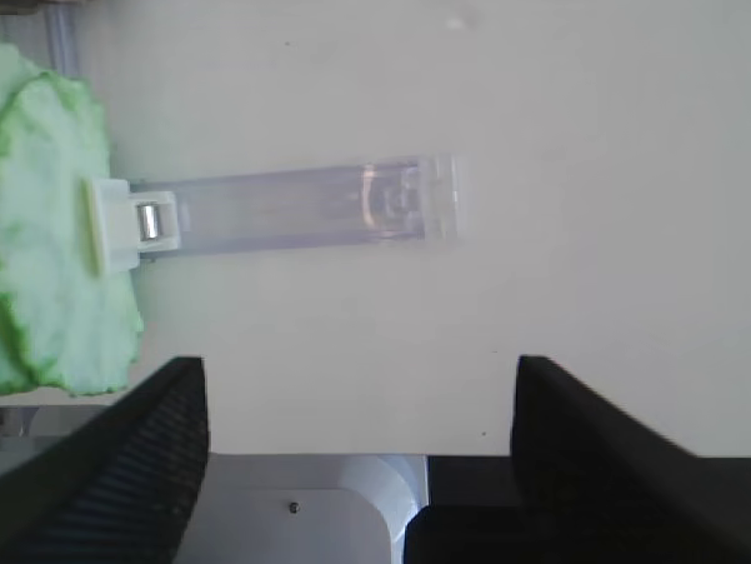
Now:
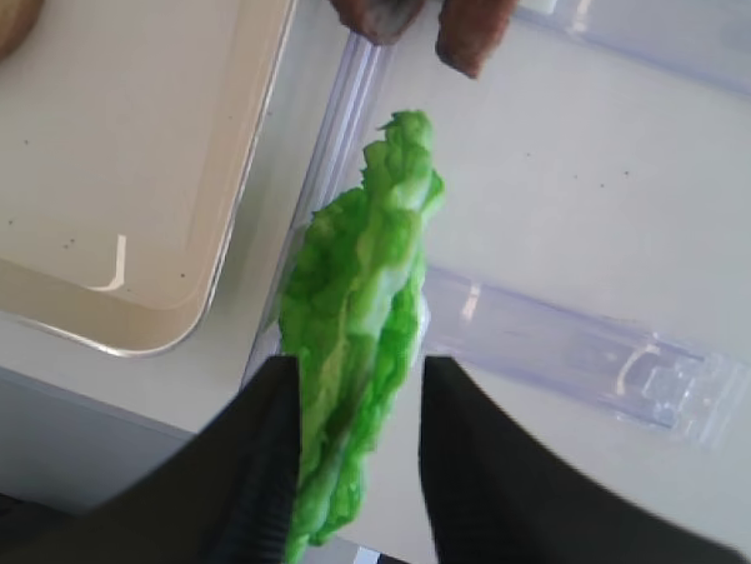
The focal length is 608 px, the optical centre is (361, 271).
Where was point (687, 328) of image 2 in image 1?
[393, 144]
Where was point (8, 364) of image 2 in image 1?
out of view
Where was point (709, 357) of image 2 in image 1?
[423, 160]
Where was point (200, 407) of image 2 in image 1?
hidden
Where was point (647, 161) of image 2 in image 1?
[291, 26]
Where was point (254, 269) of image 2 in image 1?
hidden
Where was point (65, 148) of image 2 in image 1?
out of view
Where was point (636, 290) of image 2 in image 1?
[338, 131]
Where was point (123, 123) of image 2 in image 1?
out of view
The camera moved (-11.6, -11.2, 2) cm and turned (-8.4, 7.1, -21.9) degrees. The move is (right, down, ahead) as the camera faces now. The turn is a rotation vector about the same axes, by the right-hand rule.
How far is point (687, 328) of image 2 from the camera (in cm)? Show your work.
Same point in image 1: (393, 144)
Lens distortion: small
Without the rotation = (393, 144) rotated by (8.4, -7.1, 21.9) degrees = (383, 58)
Disparity in x = 383 - 687 = -304 px
Pixels from centre = 383 - 361 = 22 px
Depth = (focal length * move right - pixels from centre * move ahead) / disparity = (608 * (-11.6) - 22 * 2) / (-304) = (-7052.8 - 44) / (-304) = -7096.8 / (-304) = 23.3 cm
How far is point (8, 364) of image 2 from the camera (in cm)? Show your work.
Same point in image 1: out of view, so can't triangulate
Estimated depth ~ 26.1 cm
